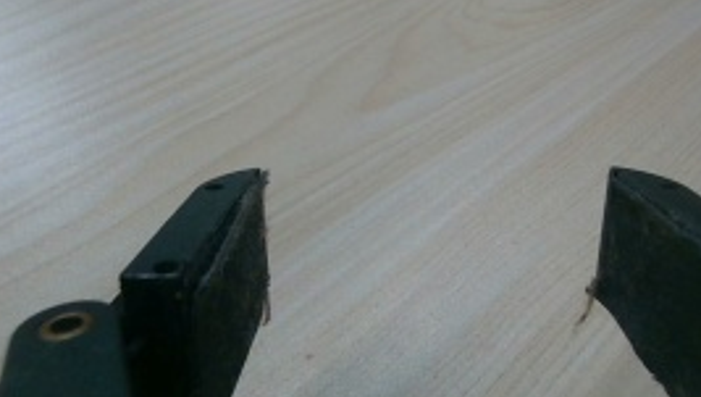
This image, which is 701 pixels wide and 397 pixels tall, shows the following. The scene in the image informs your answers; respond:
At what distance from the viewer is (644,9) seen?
244 millimetres

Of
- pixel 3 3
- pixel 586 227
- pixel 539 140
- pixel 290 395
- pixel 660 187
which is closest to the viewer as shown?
pixel 660 187

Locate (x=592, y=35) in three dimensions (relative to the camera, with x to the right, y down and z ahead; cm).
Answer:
(10.2, -6.8, 22.9)

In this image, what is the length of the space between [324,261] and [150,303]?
0.290ft

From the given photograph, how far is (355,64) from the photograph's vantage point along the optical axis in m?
0.211

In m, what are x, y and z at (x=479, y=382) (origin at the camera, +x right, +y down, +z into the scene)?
(0.030, 0.043, 0.134)

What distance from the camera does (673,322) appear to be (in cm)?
7.7

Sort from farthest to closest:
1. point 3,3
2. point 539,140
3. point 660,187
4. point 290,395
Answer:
point 3,3, point 539,140, point 290,395, point 660,187

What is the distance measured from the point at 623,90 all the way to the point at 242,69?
5.58 inches

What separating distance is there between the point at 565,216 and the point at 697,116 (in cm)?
7.8

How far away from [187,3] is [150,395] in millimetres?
196

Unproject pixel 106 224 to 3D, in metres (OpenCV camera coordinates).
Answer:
(-0.067, 0.007, 0.162)

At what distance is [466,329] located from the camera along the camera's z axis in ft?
0.469

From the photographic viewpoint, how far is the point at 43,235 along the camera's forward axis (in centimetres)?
15.9

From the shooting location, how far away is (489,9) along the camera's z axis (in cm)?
23.9

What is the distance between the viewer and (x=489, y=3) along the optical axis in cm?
24.2

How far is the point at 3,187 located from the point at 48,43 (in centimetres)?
7.1

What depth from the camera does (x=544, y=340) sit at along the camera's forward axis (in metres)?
0.141

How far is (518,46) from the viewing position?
22.3 centimetres

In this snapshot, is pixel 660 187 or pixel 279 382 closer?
pixel 660 187

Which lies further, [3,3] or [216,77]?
[3,3]

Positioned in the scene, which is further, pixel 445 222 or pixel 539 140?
pixel 539 140

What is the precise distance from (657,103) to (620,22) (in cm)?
5.5
